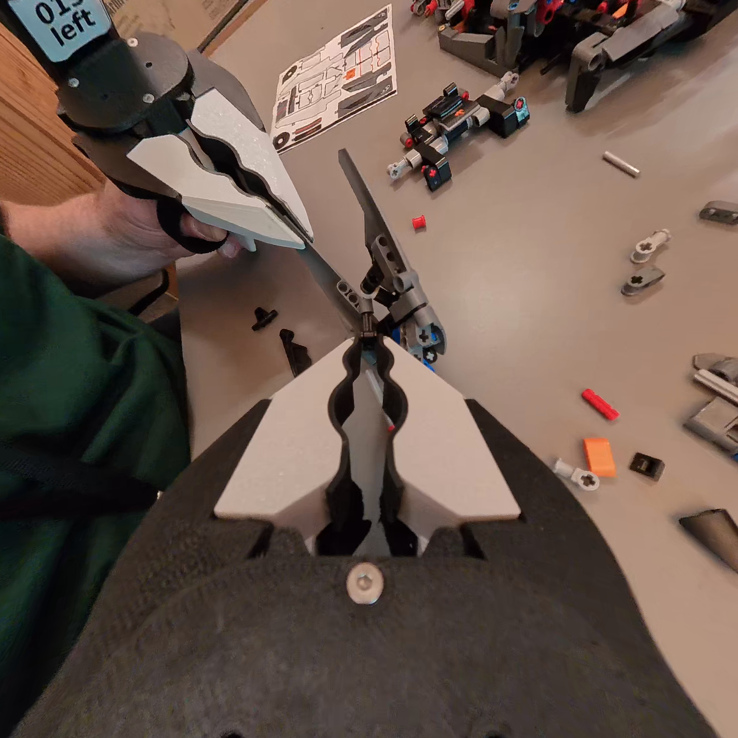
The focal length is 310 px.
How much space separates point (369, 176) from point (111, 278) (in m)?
0.270

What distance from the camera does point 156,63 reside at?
17.2 centimetres

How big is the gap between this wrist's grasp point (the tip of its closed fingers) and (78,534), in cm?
19.9

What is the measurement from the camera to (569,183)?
0.181 meters

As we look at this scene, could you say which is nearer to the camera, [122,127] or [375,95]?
[122,127]

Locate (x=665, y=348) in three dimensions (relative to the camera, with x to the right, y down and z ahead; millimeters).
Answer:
(130, -9, 136)

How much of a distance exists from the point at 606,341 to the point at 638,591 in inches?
3.99

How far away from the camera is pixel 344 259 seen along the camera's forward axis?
9.34 inches

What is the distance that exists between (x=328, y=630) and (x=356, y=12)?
55.4cm

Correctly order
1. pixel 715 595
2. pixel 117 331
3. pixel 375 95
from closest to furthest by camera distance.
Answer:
1. pixel 715 595
2. pixel 117 331
3. pixel 375 95

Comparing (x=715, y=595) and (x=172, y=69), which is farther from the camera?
(x=172, y=69)

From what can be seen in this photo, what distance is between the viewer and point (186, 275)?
32.4 cm

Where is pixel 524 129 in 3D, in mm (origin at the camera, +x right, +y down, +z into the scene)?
(104, -160, 207)

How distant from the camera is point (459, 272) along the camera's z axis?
19.2 cm

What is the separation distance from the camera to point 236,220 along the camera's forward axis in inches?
6.35

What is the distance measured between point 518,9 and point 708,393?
0.242 m

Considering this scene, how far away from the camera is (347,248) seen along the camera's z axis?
0.240 m

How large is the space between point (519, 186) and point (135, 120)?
22.2 centimetres

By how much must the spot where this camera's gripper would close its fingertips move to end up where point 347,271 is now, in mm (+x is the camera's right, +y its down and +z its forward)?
(-17, -59, 80)

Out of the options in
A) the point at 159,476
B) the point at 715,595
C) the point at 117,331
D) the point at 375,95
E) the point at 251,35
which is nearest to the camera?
the point at 715,595

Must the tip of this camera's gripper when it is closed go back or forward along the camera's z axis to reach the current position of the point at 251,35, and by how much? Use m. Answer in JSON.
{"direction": "forward", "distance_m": 0.324}

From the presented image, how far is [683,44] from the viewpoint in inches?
7.09

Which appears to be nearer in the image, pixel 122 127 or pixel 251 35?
pixel 122 127

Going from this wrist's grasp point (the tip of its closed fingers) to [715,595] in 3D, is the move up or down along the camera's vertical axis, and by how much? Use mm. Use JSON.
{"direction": "down", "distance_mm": 93}

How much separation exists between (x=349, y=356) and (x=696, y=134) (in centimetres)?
21.7

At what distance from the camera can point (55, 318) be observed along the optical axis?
20.5cm

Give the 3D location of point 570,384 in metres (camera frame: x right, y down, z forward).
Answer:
(0.096, 0.007, 0.146)
